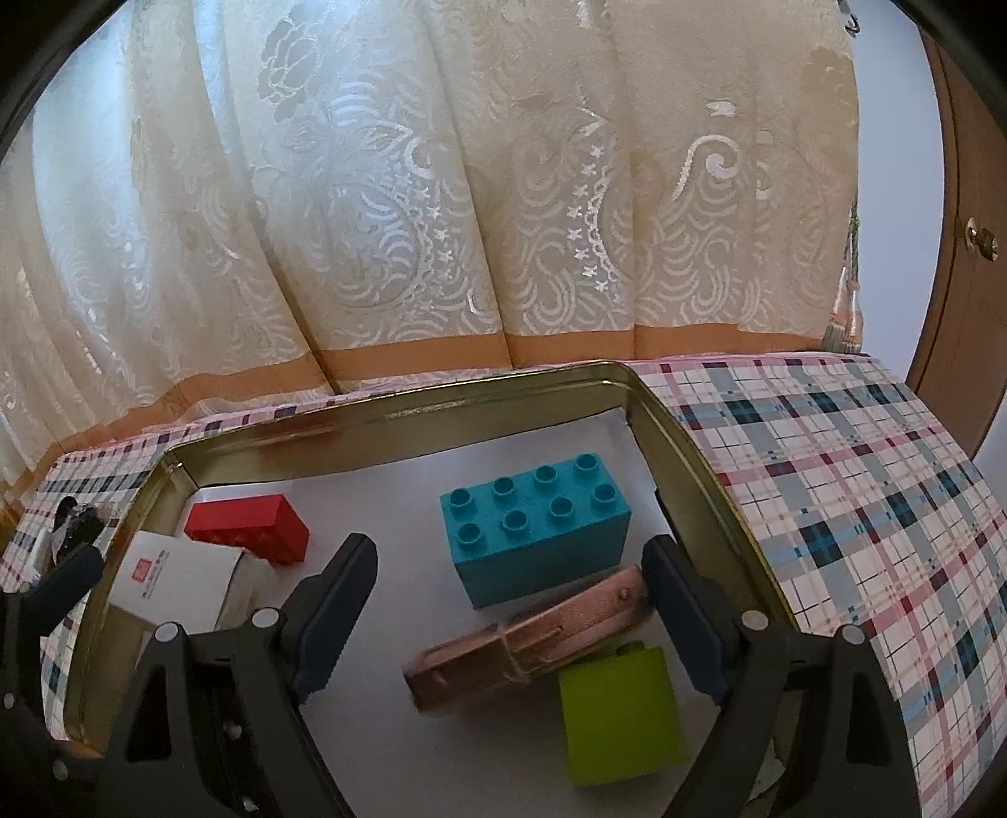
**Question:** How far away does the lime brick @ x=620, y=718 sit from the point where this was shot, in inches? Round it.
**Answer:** 3

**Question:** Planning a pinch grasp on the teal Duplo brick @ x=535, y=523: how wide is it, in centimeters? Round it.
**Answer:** 6

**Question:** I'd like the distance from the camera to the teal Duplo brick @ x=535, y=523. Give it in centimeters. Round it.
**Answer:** 13

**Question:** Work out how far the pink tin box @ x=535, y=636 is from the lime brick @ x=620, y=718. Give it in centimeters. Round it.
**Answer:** 3

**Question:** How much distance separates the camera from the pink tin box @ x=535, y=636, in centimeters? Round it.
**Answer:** 9

